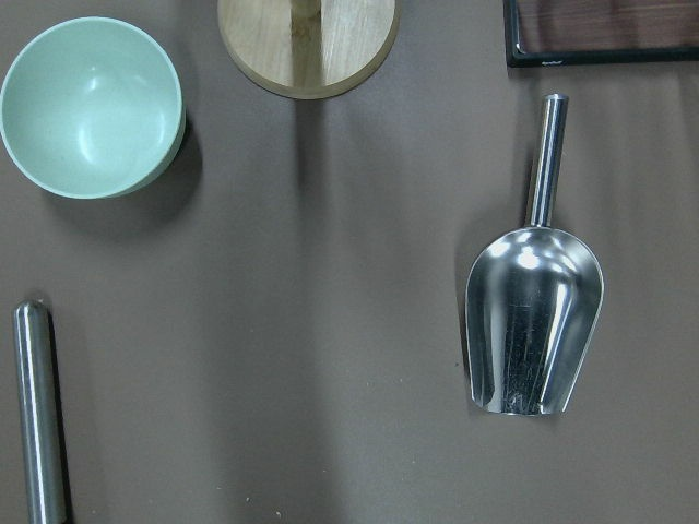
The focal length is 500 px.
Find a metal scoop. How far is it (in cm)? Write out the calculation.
Pixel: (535, 288)
Edges: (494, 242), (602, 278)
Size in pixels = √((602 - 494)² + (278 - 242)²) = 114 px
True size ≈ 7.9 cm
Distance = focal length · true size / size in pixels = 500 · 7.9 / 114 = 34.6 cm
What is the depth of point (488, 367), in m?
0.378
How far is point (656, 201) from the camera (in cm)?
40.0
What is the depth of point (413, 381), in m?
0.397
